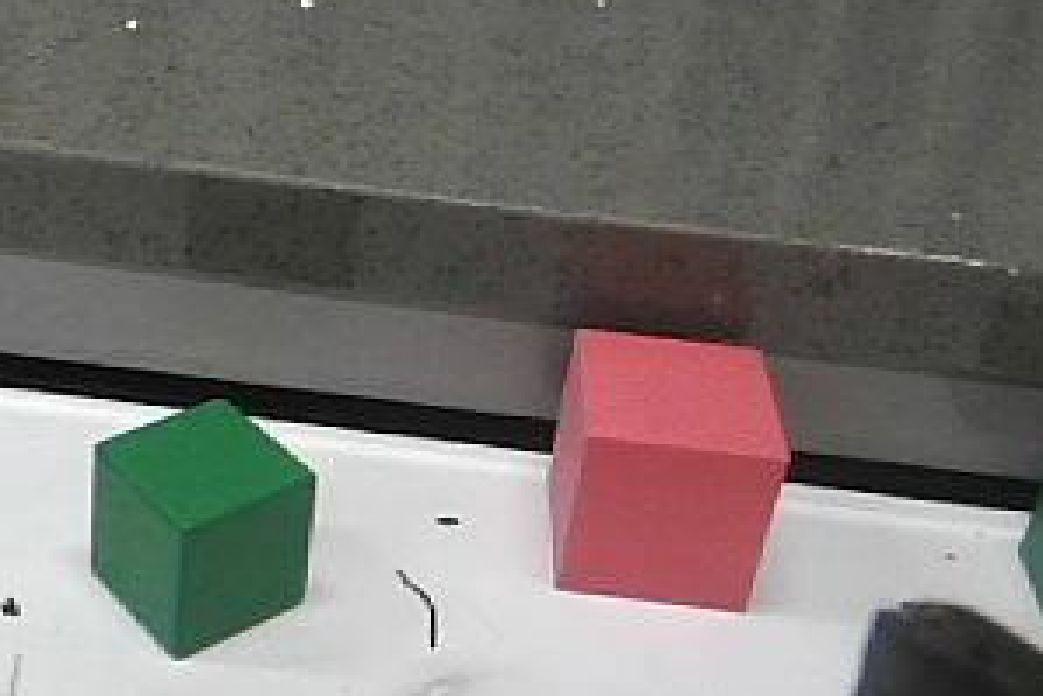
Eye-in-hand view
How wide should I open the fingers to get around the pink cube at (x=673, y=452)? [cm]
6.7
